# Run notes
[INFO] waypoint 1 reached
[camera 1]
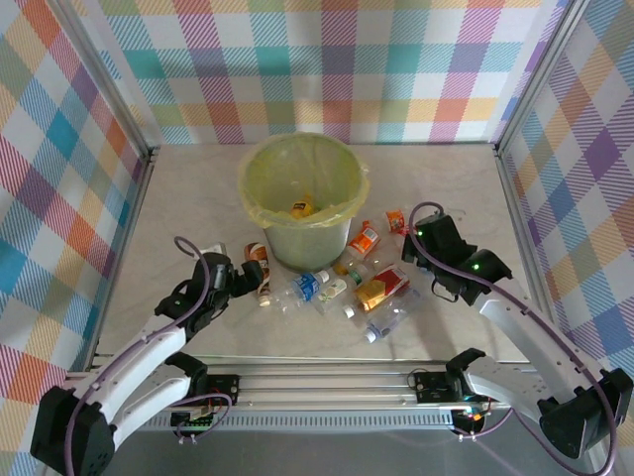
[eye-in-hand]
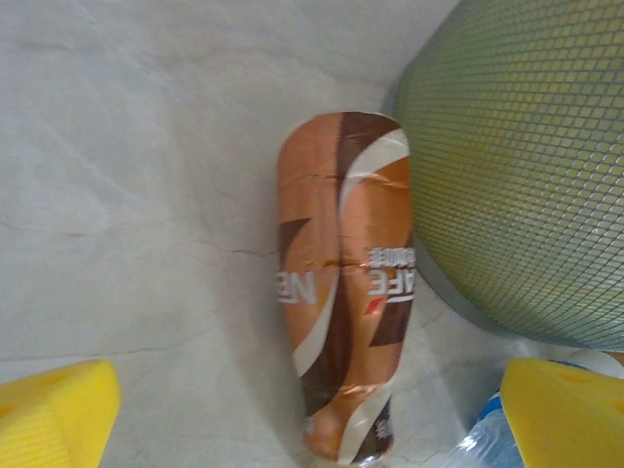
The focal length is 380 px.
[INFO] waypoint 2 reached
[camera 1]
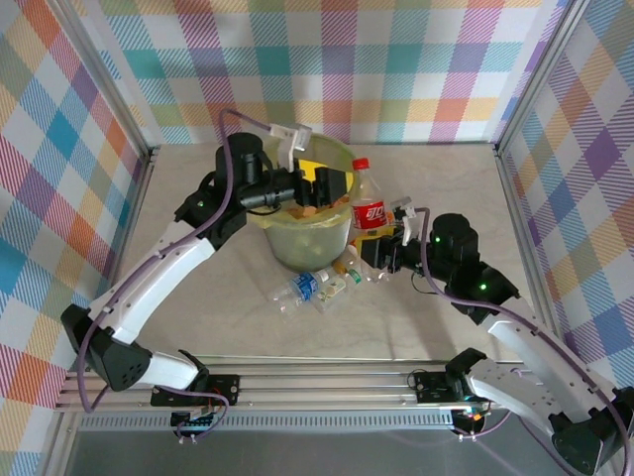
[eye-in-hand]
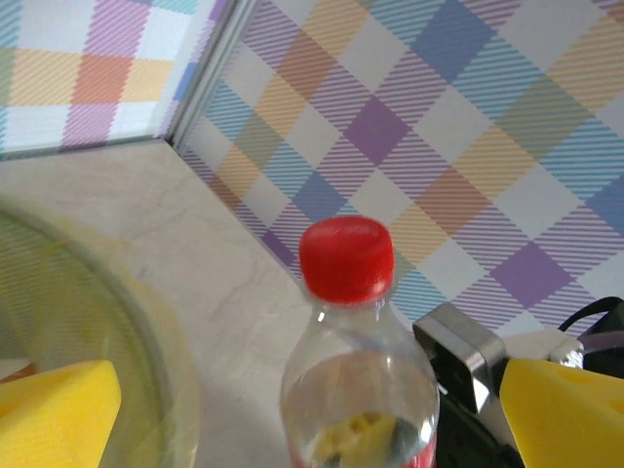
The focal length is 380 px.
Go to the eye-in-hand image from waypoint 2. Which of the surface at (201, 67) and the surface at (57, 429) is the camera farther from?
The surface at (201, 67).
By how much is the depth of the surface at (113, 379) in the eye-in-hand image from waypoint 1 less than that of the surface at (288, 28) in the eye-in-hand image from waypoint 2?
23.0 inches.
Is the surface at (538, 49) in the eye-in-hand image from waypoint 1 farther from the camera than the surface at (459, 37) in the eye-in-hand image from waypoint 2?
No.
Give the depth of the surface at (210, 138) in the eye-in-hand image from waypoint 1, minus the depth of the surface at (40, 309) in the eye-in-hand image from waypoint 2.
-1.8 inches.
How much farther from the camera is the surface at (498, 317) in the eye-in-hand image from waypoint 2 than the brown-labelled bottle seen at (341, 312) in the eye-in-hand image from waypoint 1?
20.8 inches.
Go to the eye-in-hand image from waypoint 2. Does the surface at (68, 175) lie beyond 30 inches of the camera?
No.
